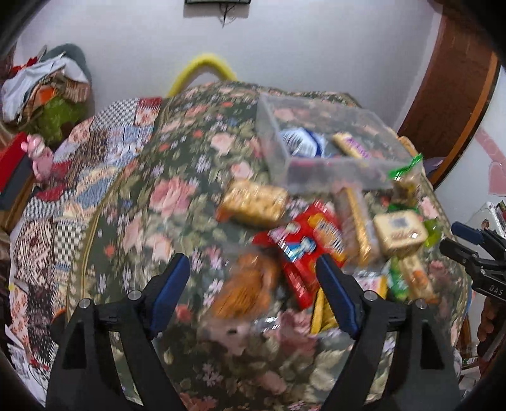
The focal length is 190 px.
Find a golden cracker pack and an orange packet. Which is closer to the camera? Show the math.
Golden cracker pack: pixel (253, 204), depth ≈ 22.1 cm
Orange packet: pixel (250, 284), depth ≈ 15.2 cm
Comparison: 15.2 < 22.1
Closer to the camera: orange packet
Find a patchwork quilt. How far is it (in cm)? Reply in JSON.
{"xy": [104, 151], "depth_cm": 57.7}
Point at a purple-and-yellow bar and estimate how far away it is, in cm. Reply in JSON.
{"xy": [352, 145], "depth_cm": 31.5}
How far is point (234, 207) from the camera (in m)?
0.22
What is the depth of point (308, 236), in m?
0.19
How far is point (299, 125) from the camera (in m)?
0.35
